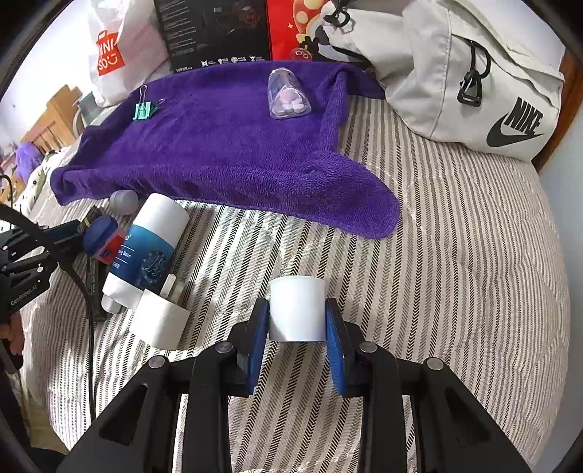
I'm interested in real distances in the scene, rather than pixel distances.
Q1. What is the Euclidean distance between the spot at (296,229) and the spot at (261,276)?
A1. Roughly 3.8 cm.

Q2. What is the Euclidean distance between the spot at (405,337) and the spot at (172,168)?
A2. Roughly 18.3 cm.

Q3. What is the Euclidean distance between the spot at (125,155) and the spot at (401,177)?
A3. Roughly 30.0 cm.

